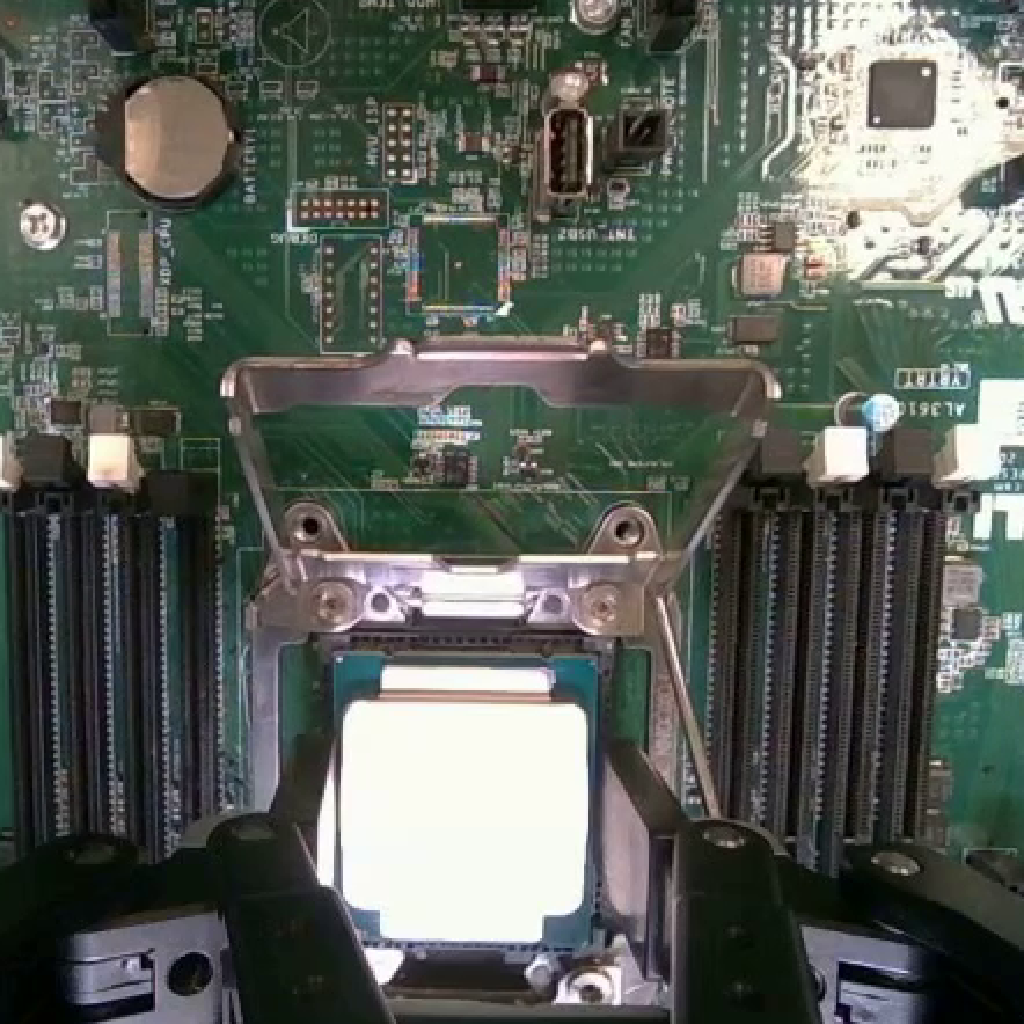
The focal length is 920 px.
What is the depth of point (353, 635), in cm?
15.8
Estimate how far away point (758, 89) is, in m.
0.151
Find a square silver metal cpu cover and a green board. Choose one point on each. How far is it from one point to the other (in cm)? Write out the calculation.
Square silver metal cpu cover: at (464, 765), depth ≈ 14.3 cm
Green board: at (948, 297), depth ≈ 15.3 cm
Offset in the image plane ≈ 11.3 cm
Depth offset = 15.3 − 14.3 = 1.0 cm
Distance = √(offset in the image plane² + depth offset²) = √(11.3² + 1.0²) = 11.3 cm
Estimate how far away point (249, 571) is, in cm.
16.1
